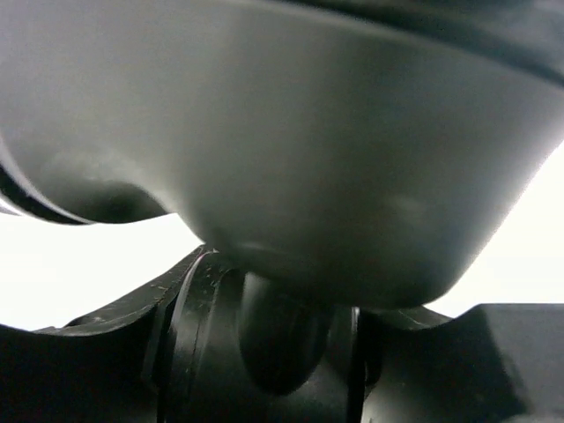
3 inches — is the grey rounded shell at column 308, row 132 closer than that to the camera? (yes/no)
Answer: yes
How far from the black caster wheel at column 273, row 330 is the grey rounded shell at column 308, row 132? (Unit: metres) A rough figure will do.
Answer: 0.04 metres
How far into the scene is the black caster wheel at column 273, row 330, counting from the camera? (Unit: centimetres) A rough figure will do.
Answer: 7 centimetres
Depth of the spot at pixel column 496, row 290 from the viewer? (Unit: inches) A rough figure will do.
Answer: 8 inches
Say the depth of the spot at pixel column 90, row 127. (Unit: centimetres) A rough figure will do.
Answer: 6 centimetres
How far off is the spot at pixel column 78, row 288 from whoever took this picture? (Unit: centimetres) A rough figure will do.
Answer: 35 centimetres
